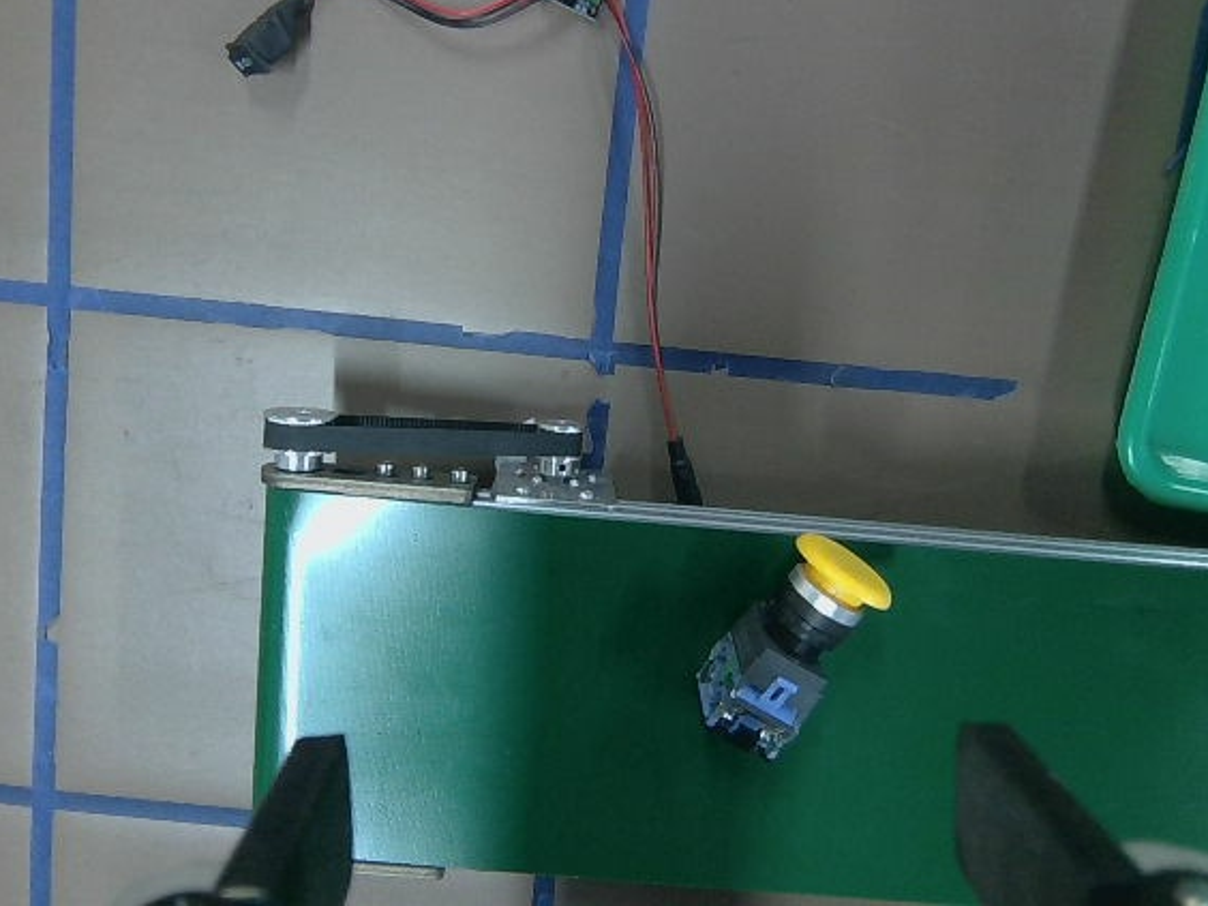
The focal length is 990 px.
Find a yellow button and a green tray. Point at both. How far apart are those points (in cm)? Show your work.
Yellow button: at (834, 568), depth ≈ 34.2 cm
Green tray: at (1183, 433), depth ≈ 43.9 cm
Gap across the image ≈ 18.6 cm
Depth gap = 43.9 − 34.2 = 9.7 cm
Total distance = √(gap across the image² + depth gap²) = √(18.6² + 9.7²) = 21.0 cm
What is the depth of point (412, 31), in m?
0.418
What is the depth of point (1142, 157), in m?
0.427
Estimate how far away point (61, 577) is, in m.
0.451
